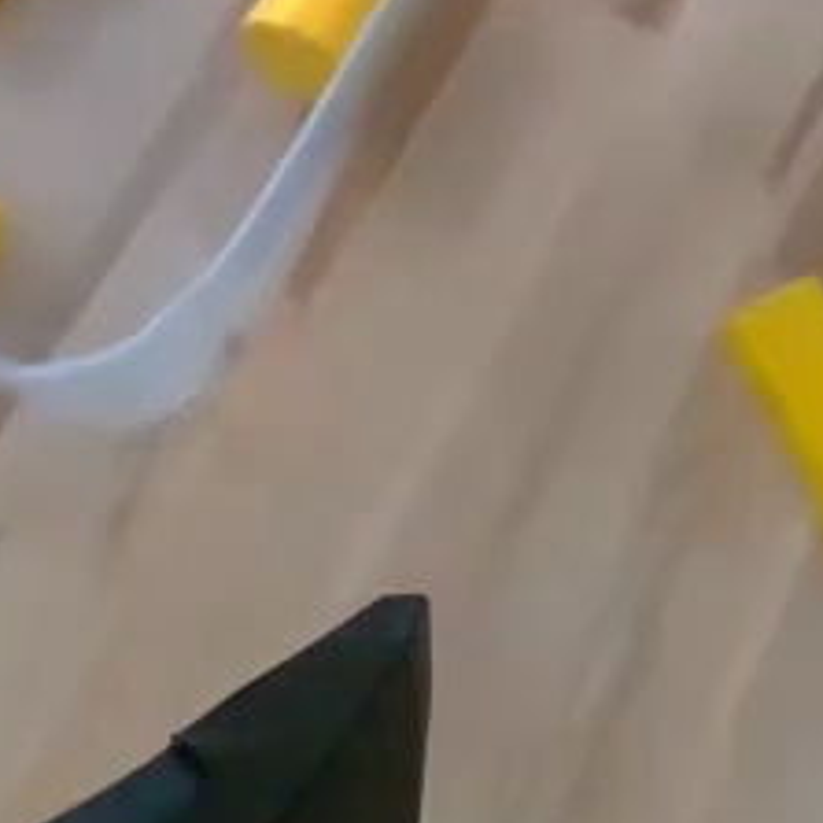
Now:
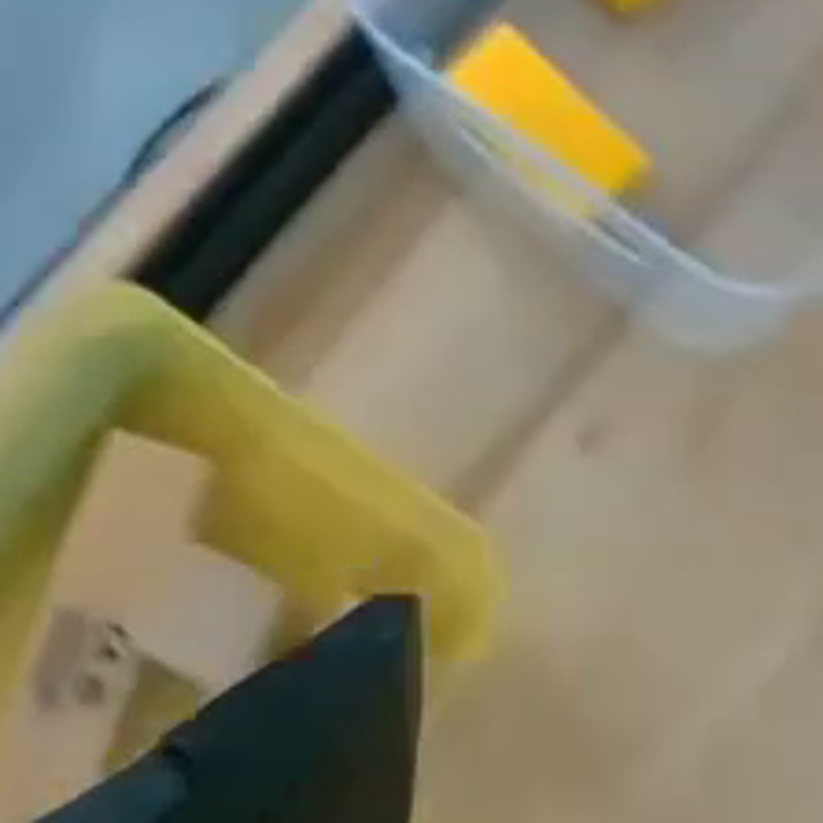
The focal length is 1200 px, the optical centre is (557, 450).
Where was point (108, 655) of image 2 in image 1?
out of view
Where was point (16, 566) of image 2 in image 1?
out of view
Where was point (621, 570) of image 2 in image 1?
[33, 722]
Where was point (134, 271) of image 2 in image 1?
out of view
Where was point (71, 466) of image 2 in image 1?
out of view
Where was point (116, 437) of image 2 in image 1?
out of view
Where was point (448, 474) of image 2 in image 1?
out of view
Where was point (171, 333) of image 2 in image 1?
out of view
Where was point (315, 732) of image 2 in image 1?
on the gripper
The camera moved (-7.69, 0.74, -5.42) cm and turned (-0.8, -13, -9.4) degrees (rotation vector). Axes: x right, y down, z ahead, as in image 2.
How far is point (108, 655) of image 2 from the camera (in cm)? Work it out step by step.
In image 1: out of view, so can't triangulate
Depth ≈ 30.7 cm
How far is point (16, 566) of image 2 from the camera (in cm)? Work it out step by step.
In image 1: out of view, so can't triangulate
Depth ≈ 32.3 cm
